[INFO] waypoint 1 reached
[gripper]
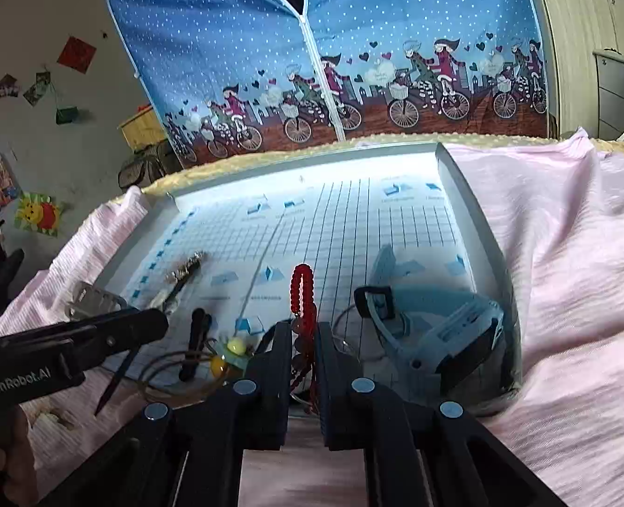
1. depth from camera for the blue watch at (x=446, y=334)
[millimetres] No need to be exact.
107 millimetres
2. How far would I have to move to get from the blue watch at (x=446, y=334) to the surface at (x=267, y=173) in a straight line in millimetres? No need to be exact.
269 millimetres
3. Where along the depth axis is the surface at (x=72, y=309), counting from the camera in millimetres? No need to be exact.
182 millimetres
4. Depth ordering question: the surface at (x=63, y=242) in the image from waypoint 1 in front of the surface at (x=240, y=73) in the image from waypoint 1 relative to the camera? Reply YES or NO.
NO
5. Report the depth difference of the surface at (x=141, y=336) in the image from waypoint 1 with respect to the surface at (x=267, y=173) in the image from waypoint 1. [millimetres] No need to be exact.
-189 millimetres
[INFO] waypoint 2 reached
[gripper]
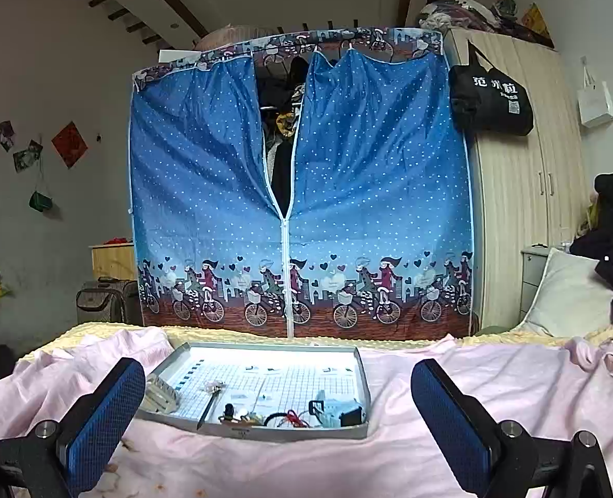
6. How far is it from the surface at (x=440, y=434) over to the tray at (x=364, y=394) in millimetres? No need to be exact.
401 millimetres
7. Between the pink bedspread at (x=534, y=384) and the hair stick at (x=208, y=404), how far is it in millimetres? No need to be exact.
519 millimetres
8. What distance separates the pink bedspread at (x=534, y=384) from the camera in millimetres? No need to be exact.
383 millimetres
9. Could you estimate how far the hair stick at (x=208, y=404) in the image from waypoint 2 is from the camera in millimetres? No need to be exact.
418 millimetres
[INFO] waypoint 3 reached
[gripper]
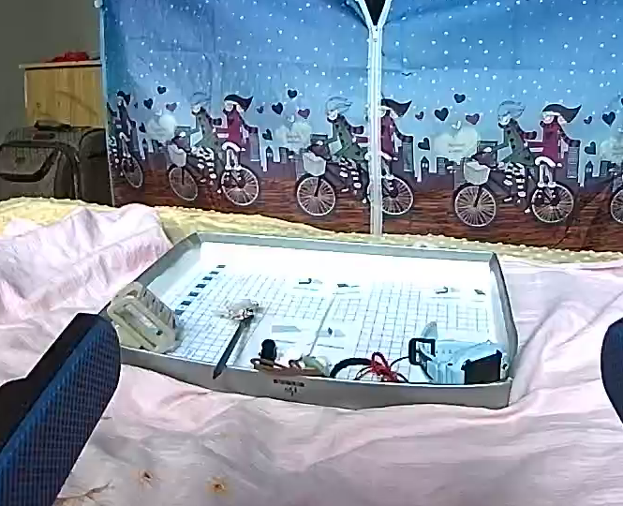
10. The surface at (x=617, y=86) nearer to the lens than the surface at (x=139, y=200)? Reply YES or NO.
YES
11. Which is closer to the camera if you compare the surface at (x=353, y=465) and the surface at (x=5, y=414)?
the surface at (x=5, y=414)
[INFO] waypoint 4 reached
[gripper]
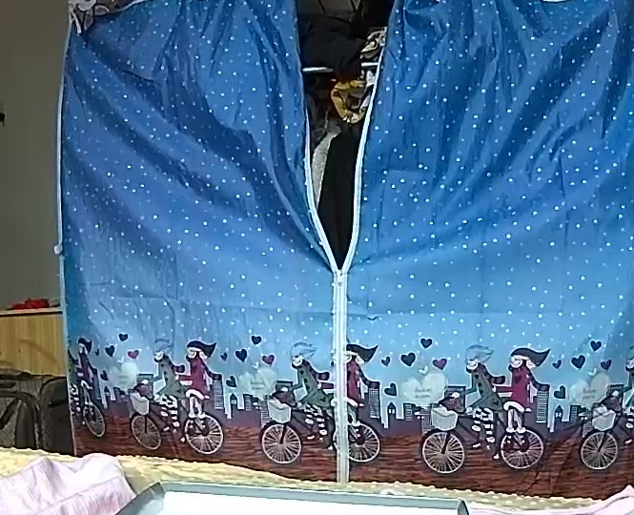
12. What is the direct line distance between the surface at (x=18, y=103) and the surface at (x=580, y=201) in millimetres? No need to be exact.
2830 millimetres
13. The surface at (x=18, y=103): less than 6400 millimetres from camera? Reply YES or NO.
YES
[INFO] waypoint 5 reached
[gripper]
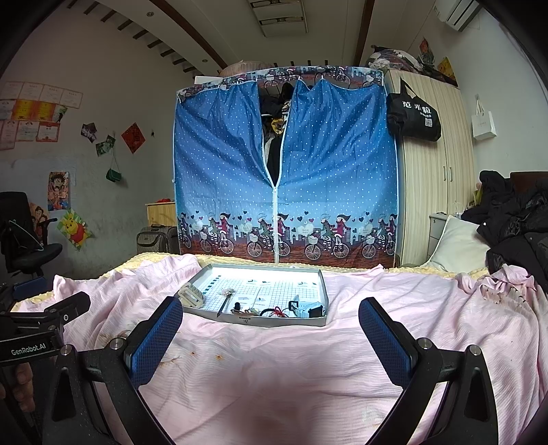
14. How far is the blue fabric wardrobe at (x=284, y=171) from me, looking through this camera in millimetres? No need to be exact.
1242 millimetres
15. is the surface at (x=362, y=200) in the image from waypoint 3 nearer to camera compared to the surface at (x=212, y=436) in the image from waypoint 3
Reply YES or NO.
NO
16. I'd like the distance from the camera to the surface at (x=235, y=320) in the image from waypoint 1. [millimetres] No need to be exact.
197 millimetres
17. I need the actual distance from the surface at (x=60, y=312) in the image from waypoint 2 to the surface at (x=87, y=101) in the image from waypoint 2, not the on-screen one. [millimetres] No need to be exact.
1919 millimetres
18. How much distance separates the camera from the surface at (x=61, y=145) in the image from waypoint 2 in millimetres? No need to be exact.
1955 millimetres
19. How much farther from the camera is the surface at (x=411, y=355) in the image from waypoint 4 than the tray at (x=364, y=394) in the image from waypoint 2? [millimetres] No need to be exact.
771 millimetres
